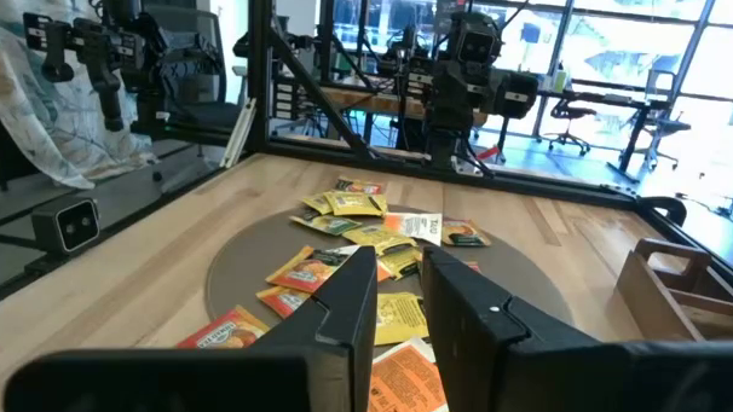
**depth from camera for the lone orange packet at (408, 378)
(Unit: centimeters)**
Approx. 29.0 cm

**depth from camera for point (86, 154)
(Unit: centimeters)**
Approx. 264.3 cm

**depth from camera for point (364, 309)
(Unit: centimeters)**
Approx. 7.2 cm

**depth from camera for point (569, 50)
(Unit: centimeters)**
Approx. 411.0 cm

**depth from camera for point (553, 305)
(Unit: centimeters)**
Approx. 40.9 cm

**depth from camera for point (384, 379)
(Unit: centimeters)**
Approx. 28.9 cm

